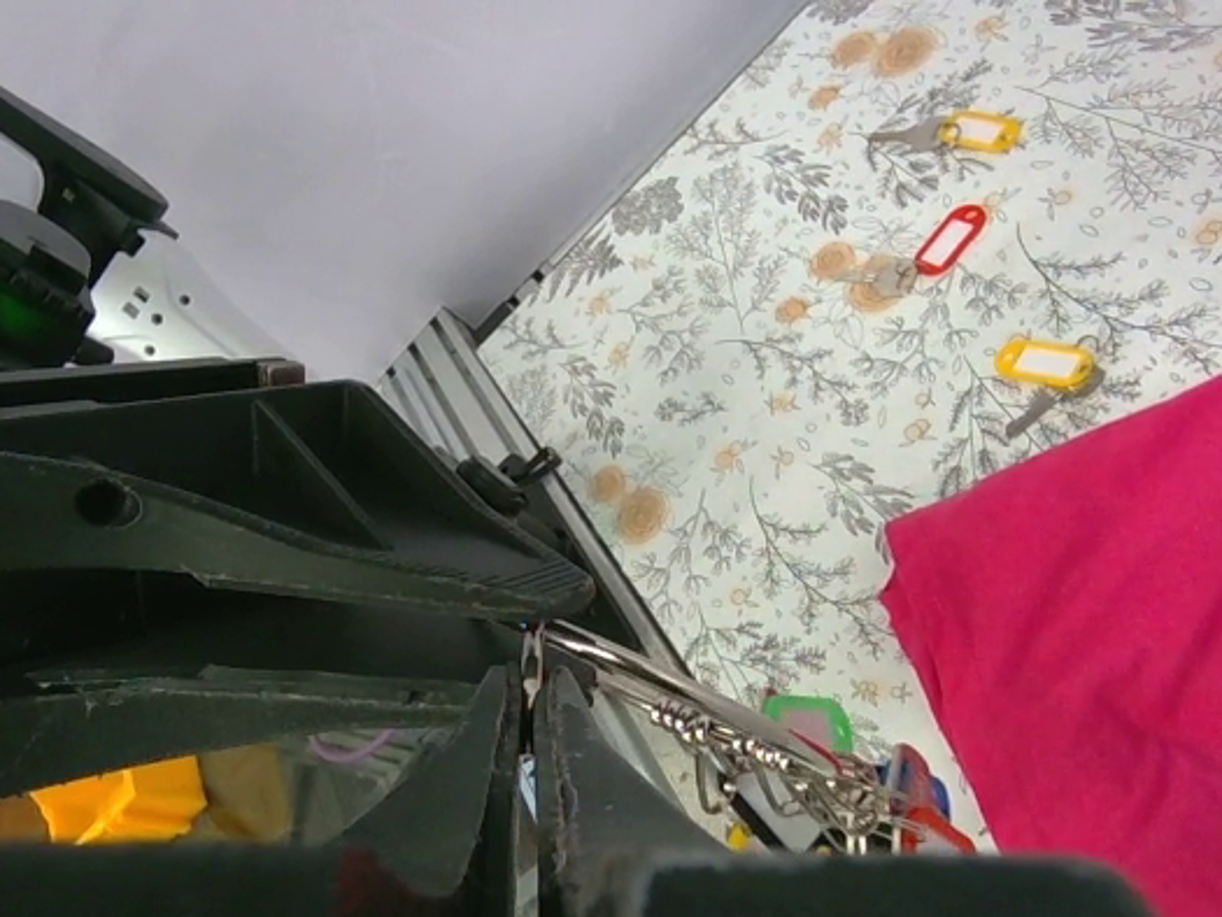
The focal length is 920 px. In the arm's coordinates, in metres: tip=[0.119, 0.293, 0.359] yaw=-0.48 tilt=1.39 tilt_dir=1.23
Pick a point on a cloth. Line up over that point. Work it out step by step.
Cloth: pixel (1078, 603)
Where the gripper would land: (1021, 894)
Error right in the image ~ 0.054 m
Error up in the image ~ 0.116 m
Image right, in the arm's axes = (cos(yaw), sin(yaw)) = (cos(-0.48), sin(-0.48)) = (0.887, -0.462)
Image up, in the arm's axes = (-sin(yaw), cos(yaw)) = (0.462, 0.887)
Move = error right * image right + error up * image up = 0.054 * (0.887, -0.462) + 0.116 * (0.462, 0.887) = (0.101, 0.078) m
New position = tip + move = (0.119, 0.293) + (0.101, 0.078) = (0.220, 0.371) m
Distance to move = sqrt(0.101**2 + 0.078**2) = 0.128 m
Lined up already (within 0.02 m)? 0.128 >= 0.02, so no
